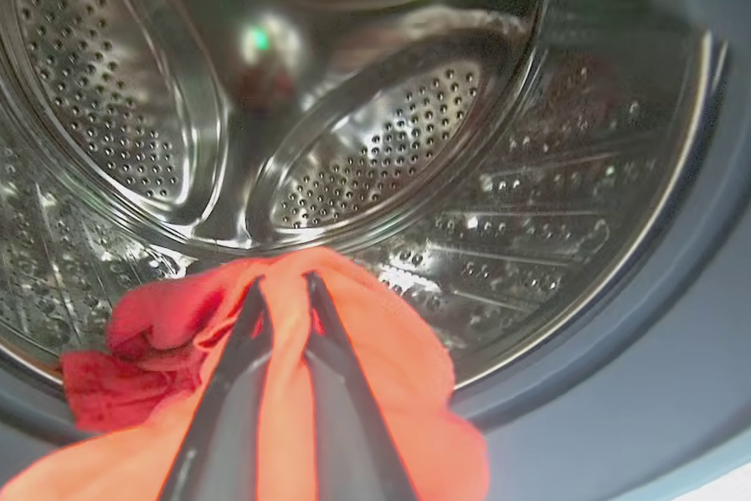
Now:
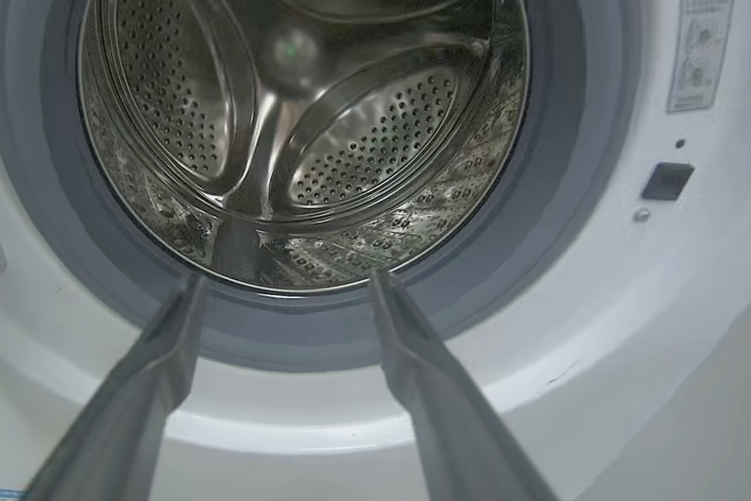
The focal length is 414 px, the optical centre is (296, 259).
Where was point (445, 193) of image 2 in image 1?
[469, 223]
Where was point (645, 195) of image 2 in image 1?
out of view
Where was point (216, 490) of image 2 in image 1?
out of view
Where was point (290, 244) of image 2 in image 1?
hidden
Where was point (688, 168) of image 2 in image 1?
out of view
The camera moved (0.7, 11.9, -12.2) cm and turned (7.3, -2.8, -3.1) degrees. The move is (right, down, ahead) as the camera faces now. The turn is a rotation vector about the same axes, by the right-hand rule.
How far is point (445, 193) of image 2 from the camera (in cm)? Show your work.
In image 1: (469, 223)
Lens distortion: small
Corrected for the turn = (469, 223) rotated by (-7.3, 2.8, 3.1) degrees = (493, 286)
Shift in y = 286 - 193 = 93 px
Pixels from centre = 286 - 259 = 27 px
Depth = (focal length · move down - pixels from centre · move ahead) / shift = (414 · 11.9 - 27 · (-12.2)) / 93 = (4926.6 - (-329.4)) / 93 = 5256 / 93 = 56.5 cm
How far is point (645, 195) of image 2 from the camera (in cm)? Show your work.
In image 1: out of view, so can't triangulate
Depth ≈ 23.9 cm
